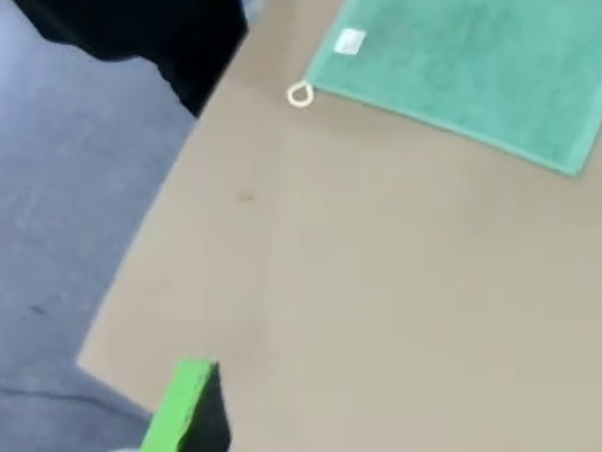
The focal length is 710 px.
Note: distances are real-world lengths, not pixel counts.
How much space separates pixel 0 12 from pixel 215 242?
1821 millimetres

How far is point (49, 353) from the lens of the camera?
181.8 cm

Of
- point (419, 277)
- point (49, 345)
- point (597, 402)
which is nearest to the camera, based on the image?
point (597, 402)

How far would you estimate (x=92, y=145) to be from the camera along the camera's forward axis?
1.944 meters

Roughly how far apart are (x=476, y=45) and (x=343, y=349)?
1.227 ft

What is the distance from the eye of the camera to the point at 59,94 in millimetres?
2022

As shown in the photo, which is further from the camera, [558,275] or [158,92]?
[158,92]

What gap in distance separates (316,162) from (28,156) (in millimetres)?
1467

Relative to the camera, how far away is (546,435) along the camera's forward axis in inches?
25.87

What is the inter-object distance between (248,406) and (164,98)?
134.3cm

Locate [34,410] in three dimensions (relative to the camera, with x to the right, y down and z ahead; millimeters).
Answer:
(-731, 497, 1789)

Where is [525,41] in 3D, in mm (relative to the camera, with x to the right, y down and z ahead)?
(255, -212, 765)

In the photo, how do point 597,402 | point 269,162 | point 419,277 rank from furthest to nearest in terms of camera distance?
point 269,162 > point 419,277 > point 597,402

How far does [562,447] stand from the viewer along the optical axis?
2.133 ft

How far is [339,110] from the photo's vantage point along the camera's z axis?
797mm

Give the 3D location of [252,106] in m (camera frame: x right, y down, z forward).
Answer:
(-0.059, -0.140, 0.826)

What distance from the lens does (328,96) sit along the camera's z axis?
2.642 ft

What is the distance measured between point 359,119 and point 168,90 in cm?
124.9

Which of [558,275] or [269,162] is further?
[269,162]

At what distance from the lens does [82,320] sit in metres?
1.817

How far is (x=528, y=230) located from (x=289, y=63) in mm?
343

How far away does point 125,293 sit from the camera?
0.805 m

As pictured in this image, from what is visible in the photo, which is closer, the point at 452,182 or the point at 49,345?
the point at 452,182
